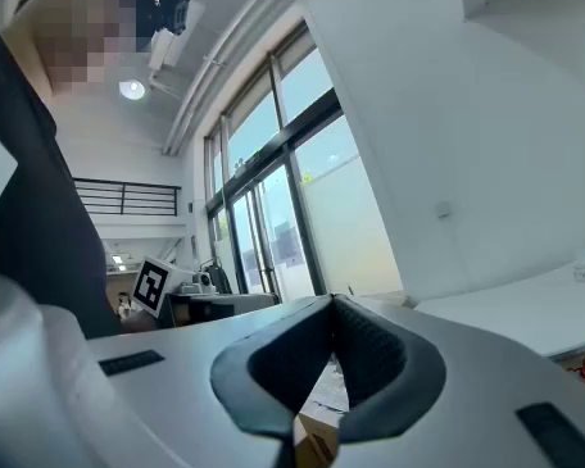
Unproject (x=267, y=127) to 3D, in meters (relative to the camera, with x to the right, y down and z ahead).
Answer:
(-0.408, -1.495, 2.555)

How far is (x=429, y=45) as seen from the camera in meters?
0.71

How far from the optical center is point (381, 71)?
99.3cm

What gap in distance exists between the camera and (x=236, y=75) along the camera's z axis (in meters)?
2.73

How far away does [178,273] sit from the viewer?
0.880 feet

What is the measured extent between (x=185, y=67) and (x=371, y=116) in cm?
428.1

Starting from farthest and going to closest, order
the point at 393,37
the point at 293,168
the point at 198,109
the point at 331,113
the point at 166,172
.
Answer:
the point at 166,172
the point at 198,109
the point at 293,168
the point at 331,113
the point at 393,37

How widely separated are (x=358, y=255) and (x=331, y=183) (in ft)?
2.37

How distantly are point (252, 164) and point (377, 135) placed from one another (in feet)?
6.09

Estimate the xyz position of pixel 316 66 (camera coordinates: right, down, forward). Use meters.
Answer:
(0.193, -2.046, 1.853)

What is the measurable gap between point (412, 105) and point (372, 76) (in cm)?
43.1

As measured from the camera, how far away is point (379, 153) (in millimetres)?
1100

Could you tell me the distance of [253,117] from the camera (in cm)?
286.9

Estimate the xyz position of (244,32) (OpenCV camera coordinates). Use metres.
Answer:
(-0.950, -3.024, 2.113)

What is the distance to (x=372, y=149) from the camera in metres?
1.13

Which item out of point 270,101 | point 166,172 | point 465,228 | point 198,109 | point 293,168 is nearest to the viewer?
point 465,228

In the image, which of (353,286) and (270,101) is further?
(270,101)

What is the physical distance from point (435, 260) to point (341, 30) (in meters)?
2.11

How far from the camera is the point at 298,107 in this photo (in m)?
2.10

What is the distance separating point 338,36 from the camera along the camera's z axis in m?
1.21

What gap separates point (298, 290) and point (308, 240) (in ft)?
2.01

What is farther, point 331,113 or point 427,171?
point 331,113
